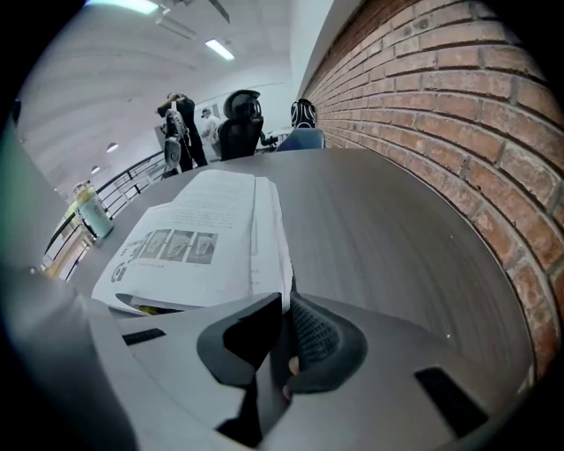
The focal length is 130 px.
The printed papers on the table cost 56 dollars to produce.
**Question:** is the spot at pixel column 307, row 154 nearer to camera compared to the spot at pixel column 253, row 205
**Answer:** No

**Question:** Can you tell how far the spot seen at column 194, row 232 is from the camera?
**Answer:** Roughly 15.0cm

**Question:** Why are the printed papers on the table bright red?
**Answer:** The papers on the table are not red; they are white.

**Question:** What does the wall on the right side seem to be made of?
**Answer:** Reddish-brown bricks

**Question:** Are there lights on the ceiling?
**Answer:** Yes, there are lights on the ceiling.

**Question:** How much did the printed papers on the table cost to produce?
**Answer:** They cost 56 dollars to produce.

